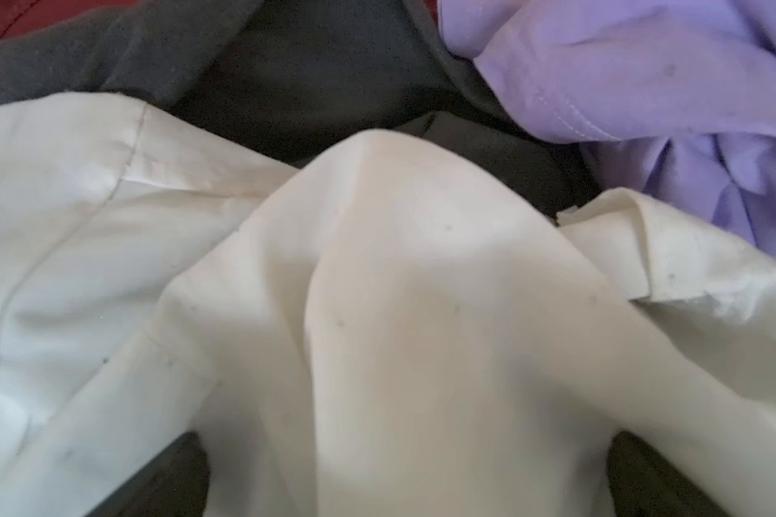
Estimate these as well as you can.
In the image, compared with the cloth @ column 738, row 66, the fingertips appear lower.
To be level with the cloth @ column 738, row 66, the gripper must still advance 10.4 centimeters.
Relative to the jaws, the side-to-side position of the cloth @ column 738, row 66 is 13.1 centimeters right.
